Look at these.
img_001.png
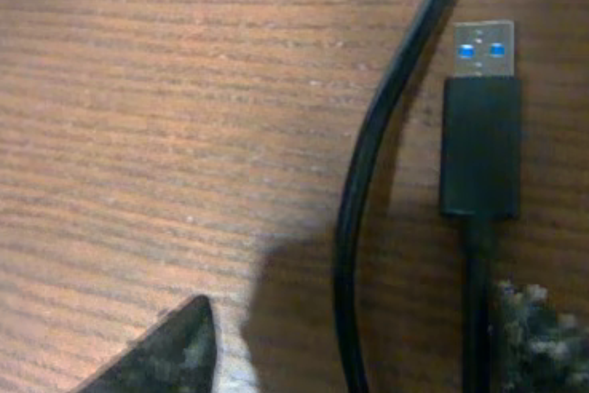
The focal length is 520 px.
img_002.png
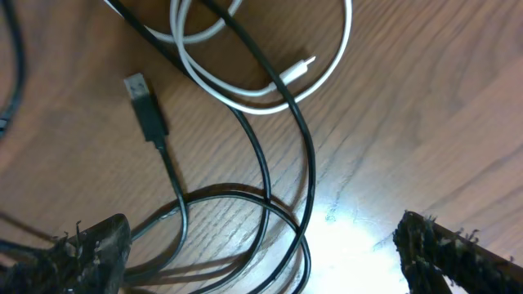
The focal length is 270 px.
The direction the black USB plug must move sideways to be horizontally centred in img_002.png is right.
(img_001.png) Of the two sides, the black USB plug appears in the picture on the right.
